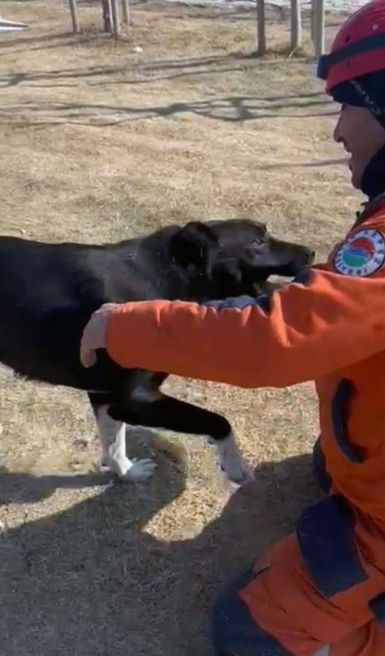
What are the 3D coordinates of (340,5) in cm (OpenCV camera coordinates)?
(189, -411, 1116)

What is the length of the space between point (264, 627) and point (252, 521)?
664mm

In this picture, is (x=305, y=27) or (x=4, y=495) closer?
(x=4, y=495)

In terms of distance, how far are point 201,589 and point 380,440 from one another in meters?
1.01

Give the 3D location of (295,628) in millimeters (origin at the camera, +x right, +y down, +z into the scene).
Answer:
(299, 873, 2554)

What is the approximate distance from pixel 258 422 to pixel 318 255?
1551mm

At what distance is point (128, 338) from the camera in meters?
2.04

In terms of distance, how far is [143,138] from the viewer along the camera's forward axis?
7138 millimetres

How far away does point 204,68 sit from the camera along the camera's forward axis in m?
9.08

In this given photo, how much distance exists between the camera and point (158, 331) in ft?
6.59

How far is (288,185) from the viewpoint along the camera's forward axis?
5.97 m

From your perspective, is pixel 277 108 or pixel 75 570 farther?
pixel 277 108

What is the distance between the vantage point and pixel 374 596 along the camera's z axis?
2.52 metres

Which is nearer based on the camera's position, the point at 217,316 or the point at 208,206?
the point at 217,316

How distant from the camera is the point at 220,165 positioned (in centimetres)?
647

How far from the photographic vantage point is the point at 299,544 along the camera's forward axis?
2642mm

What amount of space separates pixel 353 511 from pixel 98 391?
1039mm

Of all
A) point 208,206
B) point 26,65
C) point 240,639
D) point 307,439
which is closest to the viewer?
point 240,639

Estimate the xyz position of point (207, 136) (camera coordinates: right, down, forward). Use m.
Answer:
(0.12, -1.57, 7.15)

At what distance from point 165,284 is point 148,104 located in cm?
528

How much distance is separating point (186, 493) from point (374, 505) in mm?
1101

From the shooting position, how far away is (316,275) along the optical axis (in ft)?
6.11

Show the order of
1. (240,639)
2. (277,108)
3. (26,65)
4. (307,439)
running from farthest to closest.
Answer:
1. (26,65)
2. (277,108)
3. (307,439)
4. (240,639)
